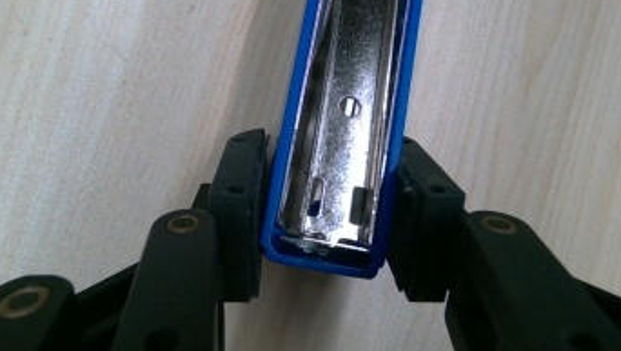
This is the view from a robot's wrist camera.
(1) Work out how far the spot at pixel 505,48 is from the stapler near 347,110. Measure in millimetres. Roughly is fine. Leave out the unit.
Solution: 75
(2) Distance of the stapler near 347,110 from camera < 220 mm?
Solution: Yes.
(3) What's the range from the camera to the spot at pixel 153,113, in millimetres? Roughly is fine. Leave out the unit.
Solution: 108
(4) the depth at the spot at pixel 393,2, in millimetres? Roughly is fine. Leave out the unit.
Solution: 88
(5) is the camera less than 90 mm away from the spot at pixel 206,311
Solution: Yes.
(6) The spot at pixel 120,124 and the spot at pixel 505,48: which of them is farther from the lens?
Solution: spot at pixel 505,48
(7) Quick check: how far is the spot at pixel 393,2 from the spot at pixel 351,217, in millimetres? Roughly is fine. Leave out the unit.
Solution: 49
